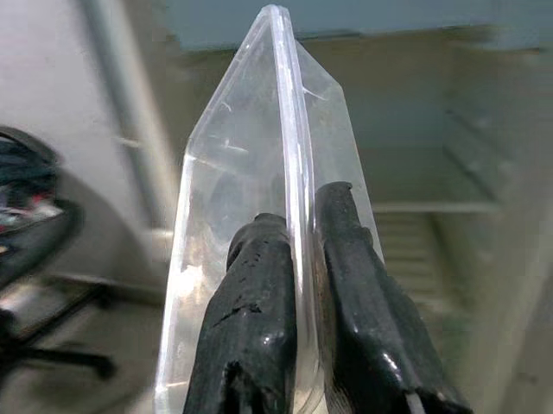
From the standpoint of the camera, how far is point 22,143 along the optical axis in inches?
34.37

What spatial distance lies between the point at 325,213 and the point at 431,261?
1.927 ft

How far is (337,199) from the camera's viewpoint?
0.084 metres

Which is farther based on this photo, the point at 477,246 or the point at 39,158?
the point at 39,158

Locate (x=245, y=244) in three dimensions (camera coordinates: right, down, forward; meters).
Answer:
(-0.007, 0.009, 0.077)

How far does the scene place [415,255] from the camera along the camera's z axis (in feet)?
2.025

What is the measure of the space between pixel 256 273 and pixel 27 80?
108.9 cm

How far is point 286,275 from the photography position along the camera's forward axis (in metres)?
0.066

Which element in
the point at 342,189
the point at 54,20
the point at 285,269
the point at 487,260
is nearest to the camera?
the point at 285,269

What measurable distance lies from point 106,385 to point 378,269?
1.069 meters

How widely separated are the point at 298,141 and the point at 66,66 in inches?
37.97

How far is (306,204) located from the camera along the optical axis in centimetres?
9.0

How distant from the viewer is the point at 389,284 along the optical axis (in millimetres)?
63

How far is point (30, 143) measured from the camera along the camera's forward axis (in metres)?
0.880

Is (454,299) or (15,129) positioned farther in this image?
(15,129)

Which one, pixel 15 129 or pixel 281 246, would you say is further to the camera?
pixel 15 129

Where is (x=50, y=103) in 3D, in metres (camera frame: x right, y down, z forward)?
(-0.586, -0.258, 0.905)

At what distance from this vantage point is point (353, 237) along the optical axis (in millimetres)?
71

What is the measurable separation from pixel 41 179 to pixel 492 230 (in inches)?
37.72

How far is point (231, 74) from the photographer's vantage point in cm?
17.3

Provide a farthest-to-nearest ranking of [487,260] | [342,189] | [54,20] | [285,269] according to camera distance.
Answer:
[54,20], [487,260], [342,189], [285,269]

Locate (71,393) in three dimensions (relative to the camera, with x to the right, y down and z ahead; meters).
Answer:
(-0.524, 0.487, 0.892)
